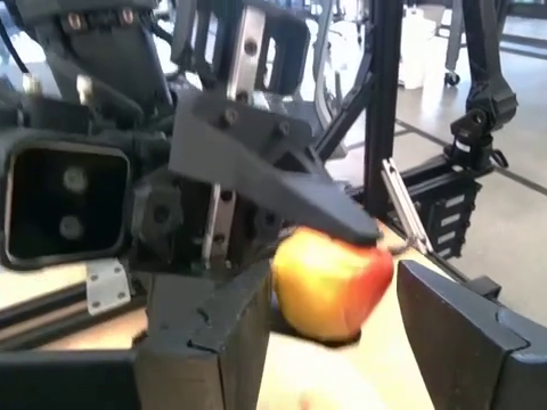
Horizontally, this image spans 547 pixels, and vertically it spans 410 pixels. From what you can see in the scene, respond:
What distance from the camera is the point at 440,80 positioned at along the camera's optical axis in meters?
3.58

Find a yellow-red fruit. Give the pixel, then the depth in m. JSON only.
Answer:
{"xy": [329, 288], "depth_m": 0.088}

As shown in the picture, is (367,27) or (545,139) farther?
(545,139)

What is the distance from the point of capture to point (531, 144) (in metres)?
2.42

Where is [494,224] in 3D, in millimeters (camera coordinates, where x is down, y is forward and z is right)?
(100, 1773, 1107)

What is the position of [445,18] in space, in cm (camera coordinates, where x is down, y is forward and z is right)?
(-183.1, 351.3, 168.5)

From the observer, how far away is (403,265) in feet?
0.33

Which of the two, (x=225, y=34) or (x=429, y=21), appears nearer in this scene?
(x=225, y=34)

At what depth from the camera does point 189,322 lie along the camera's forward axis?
70mm

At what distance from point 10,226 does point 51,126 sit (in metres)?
0.04

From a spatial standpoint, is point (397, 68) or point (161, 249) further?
point (397, 68)

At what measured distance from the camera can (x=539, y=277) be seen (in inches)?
57.47

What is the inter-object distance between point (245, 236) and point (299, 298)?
0.08 meters

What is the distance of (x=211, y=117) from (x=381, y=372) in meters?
0.34

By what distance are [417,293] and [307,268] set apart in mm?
28

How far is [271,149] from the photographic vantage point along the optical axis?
0.15 meters

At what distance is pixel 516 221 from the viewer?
5.807 feet

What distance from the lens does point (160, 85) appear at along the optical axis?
0.717ft
